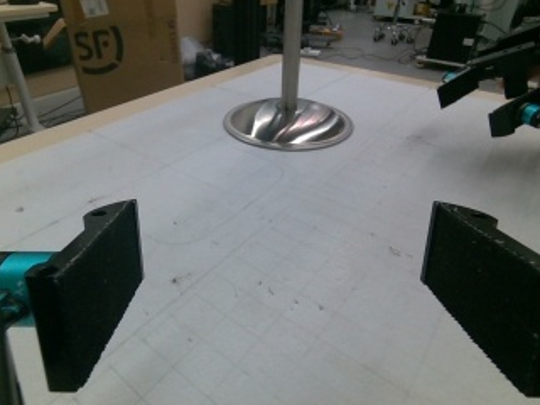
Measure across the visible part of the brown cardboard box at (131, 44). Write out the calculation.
Real size ~ 50.8 cm
Opposite edges: (72, 57), (178, 35)
Size in pixels = sqrt((178 - 72)**2 + (57 - 35)**2) = 108 px
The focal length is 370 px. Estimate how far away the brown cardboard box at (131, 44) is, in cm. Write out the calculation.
Depth = focal length * real size / size in pixels = 370 * 50.8 / 108 = 174.0 cm
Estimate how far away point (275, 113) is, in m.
0.418
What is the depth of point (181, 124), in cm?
42.4
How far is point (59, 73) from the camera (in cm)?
237.5
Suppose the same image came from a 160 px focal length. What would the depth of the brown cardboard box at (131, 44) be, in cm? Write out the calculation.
Depth = focal length * real size / size in pixels = 160 * 50.8 / 108 = 75.3 cm
